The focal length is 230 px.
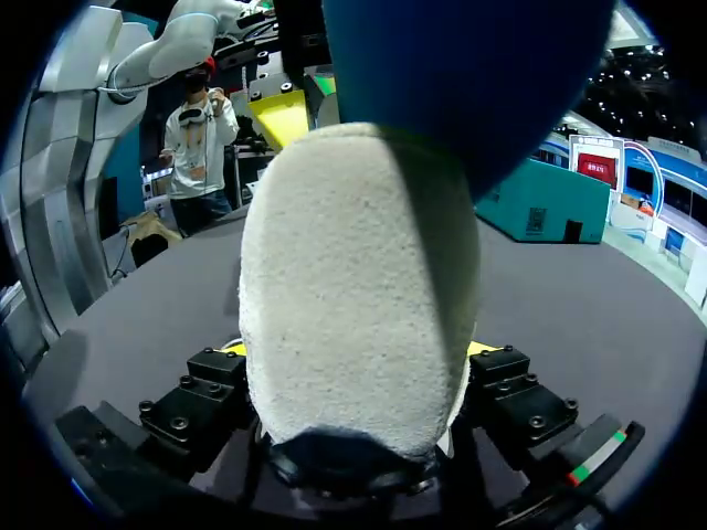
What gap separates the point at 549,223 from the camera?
1.012ft

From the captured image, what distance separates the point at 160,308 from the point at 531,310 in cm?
36.4

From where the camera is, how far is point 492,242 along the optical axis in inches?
13.09

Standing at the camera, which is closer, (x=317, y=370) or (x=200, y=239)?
(x=317, y=370)

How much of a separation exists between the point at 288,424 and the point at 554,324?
0.707ft

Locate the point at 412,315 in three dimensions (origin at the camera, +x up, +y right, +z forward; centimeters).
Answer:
(-1.3, 1.2, 4.9)

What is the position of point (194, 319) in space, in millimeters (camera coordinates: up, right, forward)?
(-58, -145, 165)

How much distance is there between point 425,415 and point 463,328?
2.5 centimetres

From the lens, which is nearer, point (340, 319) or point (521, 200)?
point (340, 319)

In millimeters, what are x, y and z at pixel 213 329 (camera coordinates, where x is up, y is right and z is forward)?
(-62, -118, 158)

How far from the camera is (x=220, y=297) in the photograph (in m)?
0.201

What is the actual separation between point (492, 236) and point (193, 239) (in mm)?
549

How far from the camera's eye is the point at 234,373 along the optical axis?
0.064 meters

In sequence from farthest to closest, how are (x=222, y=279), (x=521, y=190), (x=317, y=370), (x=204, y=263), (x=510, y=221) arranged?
(x=510, y=221)
(x=521, y=190)
(x=204, y=263)
(x=222, y=279)
(x=317, y=370)

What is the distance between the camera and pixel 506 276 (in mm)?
230

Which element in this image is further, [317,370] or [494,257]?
[494,257]

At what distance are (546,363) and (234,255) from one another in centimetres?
36.7

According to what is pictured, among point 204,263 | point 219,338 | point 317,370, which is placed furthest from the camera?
point 204,263

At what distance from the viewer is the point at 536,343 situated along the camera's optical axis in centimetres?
13.1

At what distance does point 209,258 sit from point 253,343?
11.79 inches

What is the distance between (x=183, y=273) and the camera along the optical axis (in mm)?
245

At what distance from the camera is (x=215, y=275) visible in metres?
0.244

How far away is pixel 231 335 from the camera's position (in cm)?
15.4
